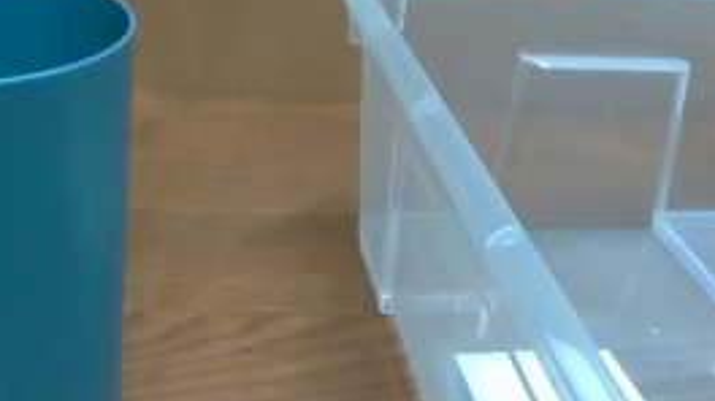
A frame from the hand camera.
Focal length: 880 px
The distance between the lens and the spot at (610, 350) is 399 millimetres.
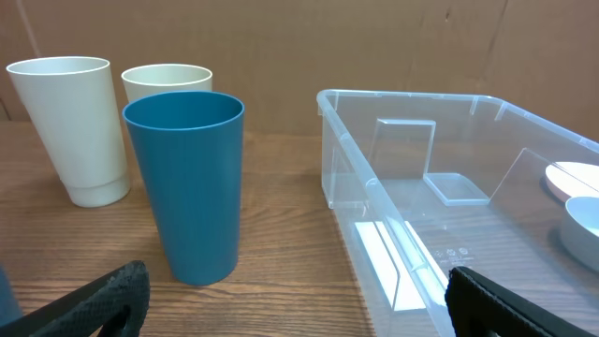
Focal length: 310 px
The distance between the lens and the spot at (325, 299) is 288 millimetres.
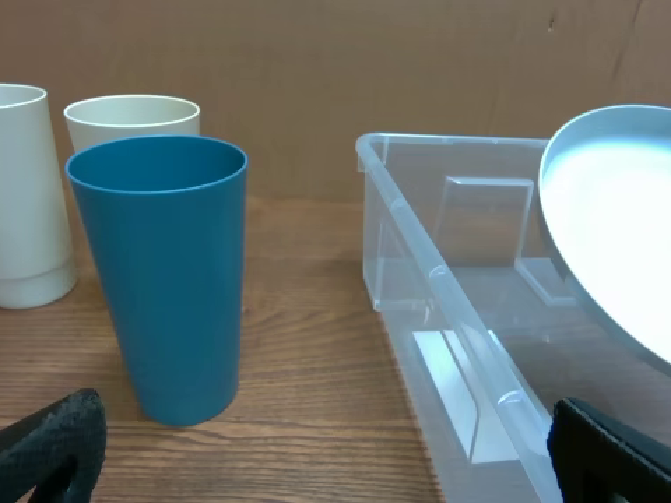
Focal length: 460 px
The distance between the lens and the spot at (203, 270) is 231 millimetres.
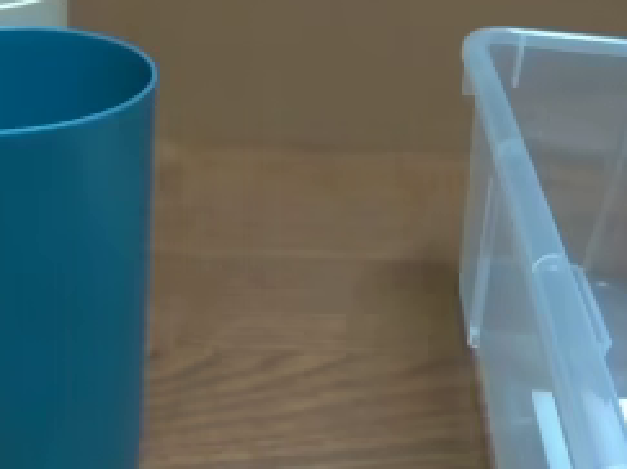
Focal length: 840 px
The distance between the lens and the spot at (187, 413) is 362 millimetres.
